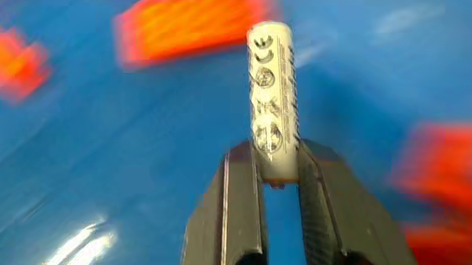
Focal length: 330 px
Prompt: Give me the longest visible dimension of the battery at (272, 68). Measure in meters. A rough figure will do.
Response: 0.05 m

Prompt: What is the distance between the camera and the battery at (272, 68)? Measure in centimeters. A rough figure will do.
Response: 10 cm

